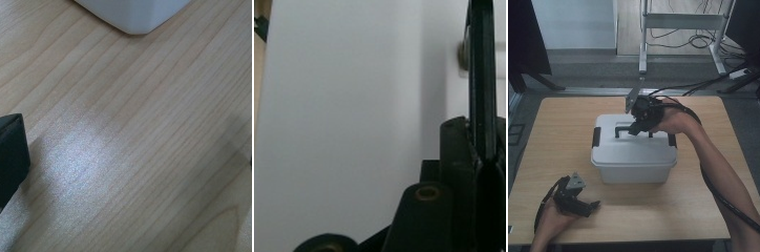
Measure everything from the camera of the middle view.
Compared with the thin black handle at (480, 65), is point (309, 225) closer to the camera?
no
What depth would a depth sensor at the camera report for point (254, 89)?
about 31.9 cm
the depth at point (324, 169)?
about 13.7 cm
please estimate depth for point (342, 149)
about 13.8 cm
For this image, determine the depth of point (313, 172).
about 13.7 cm
Measure point (254, 89) to the thin black handle at (480, 65), straight line.
about 27.3 cm
